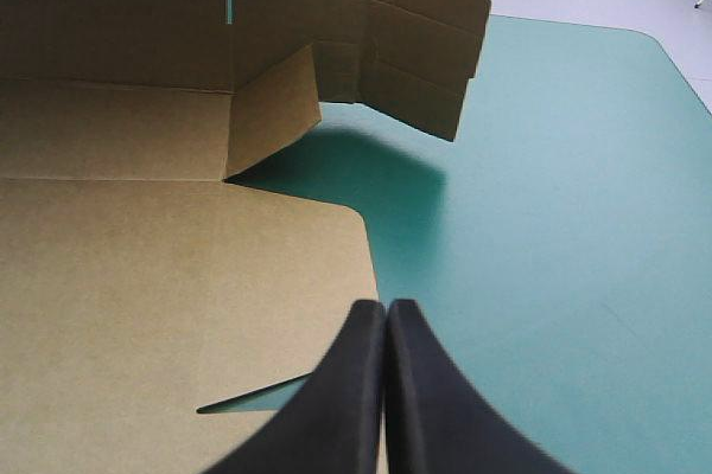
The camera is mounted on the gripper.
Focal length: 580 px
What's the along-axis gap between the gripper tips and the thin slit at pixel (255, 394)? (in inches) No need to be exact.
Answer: It's 5in.
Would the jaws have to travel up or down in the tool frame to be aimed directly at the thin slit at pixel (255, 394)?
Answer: It's down.
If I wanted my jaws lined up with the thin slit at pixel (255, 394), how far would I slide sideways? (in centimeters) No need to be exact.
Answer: About 6cm left.
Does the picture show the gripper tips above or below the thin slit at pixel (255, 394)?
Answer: The gripper tips appear above the thin slit at pixel (255, 394) in the picture.
